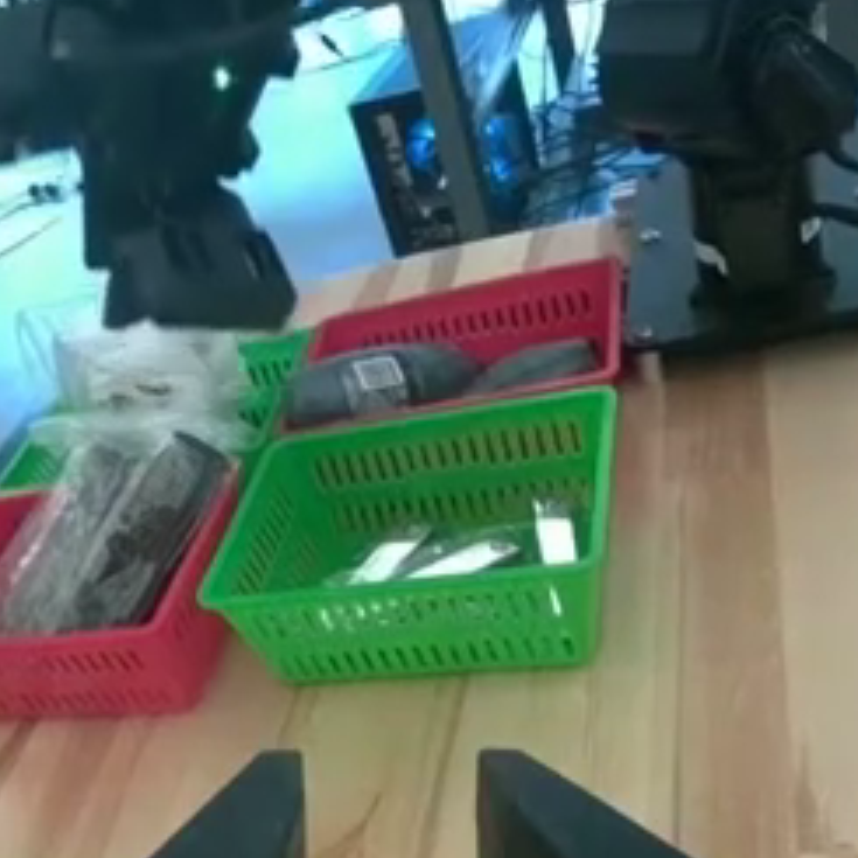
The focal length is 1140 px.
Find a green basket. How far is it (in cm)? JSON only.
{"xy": [453, 471], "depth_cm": 48.8}
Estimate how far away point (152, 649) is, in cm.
44.3
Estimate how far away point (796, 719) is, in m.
0.366
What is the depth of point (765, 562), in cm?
42.6
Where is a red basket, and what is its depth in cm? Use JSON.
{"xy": [120, 670], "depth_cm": 46.0}
